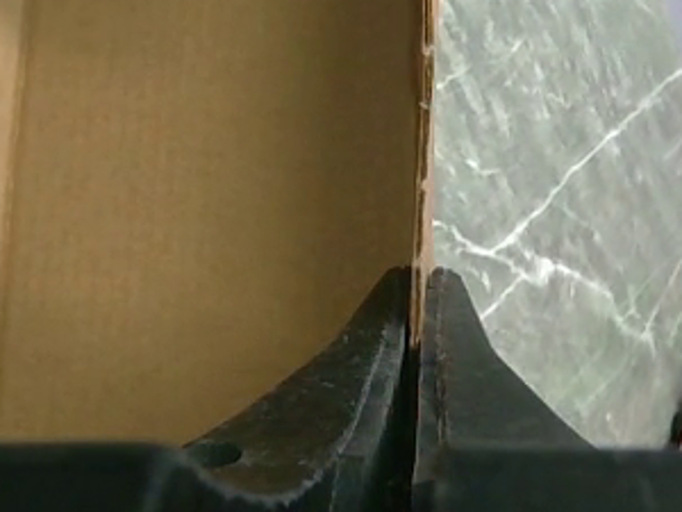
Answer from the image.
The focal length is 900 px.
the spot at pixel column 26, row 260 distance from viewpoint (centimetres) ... 20
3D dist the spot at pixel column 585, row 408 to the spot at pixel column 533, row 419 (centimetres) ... 38
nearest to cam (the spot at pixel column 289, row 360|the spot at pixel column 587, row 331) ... spot at pixel column 289, row 360
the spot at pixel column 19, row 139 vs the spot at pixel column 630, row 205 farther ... spot at pixel column 630, row 205
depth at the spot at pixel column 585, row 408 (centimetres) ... 45
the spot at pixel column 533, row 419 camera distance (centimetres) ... 8
